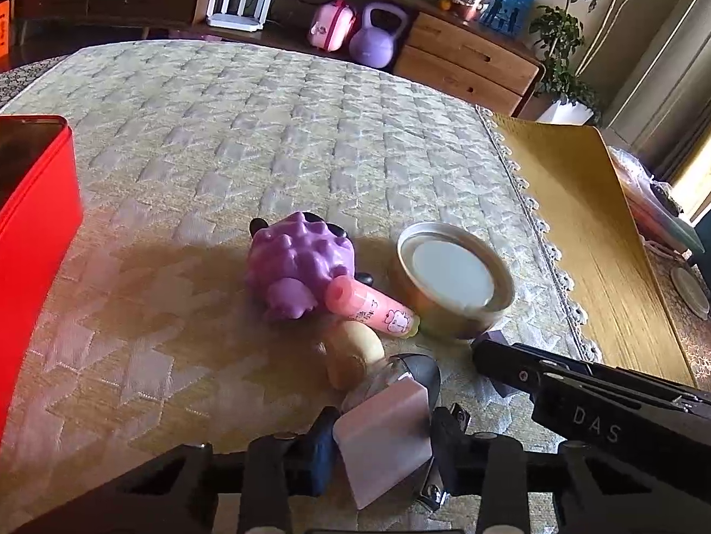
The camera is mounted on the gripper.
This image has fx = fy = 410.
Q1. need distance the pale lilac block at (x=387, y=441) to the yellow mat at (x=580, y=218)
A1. 0.383 metres

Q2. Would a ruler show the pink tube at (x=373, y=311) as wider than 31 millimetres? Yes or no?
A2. no

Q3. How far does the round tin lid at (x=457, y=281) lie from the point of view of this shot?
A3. 0.228 metres

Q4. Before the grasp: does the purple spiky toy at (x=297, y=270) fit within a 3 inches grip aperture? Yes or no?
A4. yes

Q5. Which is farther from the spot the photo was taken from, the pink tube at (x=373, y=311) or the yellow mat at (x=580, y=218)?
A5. the yellow mat

